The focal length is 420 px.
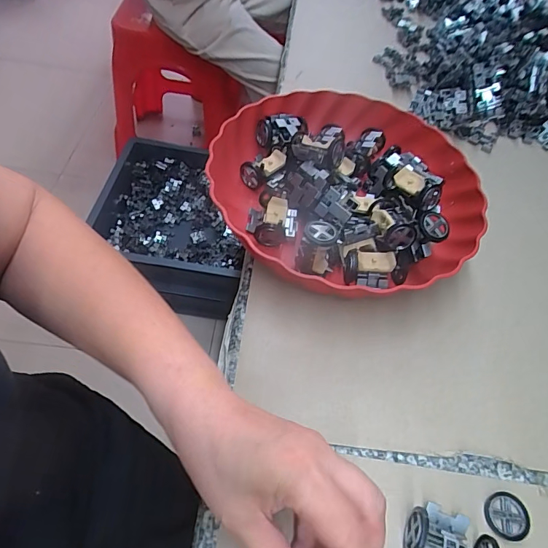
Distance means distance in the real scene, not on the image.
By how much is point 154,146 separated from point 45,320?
1.072 m

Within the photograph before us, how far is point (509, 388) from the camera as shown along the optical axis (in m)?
0.333

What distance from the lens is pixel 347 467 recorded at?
0.720 feet

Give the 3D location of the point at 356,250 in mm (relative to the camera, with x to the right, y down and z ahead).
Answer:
(70, -20, 355)

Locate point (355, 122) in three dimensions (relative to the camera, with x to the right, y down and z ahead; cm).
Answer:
(9.0, -16.9, 46.5)

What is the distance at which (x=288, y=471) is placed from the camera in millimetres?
202

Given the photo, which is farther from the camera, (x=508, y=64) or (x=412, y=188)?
(x=508, y=64)

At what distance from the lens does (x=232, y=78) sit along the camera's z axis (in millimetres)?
1155

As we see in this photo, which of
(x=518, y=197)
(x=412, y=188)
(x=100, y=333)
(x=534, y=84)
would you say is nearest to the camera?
(x=100, y=333)

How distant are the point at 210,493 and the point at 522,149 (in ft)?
1.735

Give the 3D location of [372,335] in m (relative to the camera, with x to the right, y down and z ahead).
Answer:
(0.080, 0.050, 0.338)

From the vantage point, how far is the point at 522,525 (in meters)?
0.272

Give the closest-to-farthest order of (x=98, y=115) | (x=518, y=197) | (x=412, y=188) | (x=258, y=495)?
(x=258, y=495)
(x=412, y=188)
(x=518, y=197)
(x=98, y=115)

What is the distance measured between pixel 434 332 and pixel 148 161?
1106 mm

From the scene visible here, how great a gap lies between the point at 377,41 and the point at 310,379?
65.8 cm

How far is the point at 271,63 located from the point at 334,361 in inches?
36.77

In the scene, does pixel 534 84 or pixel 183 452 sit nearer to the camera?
pixel 183 452

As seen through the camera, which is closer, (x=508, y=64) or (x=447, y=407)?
(x=447, y=407)

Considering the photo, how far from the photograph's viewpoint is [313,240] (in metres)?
0.328

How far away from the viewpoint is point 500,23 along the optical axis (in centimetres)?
61.1

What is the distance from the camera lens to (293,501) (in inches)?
7.84

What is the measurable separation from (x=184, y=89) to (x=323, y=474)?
5.570 feet

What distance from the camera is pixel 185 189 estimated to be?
126.1cm
